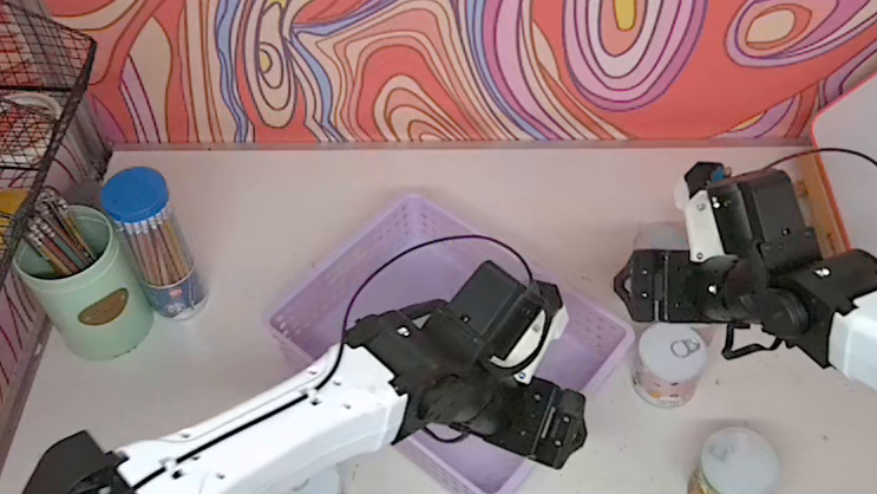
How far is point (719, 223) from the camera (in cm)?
70.5
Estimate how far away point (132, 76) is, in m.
1.168
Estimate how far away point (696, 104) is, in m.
1.219
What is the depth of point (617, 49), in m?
1.151
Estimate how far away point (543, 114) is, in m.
1.233
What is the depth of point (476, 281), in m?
0.657
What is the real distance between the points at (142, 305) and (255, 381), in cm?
52.7
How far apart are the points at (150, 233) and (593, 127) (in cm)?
63.5
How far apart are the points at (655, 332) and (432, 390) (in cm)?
45.2
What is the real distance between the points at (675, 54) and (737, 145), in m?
0.189
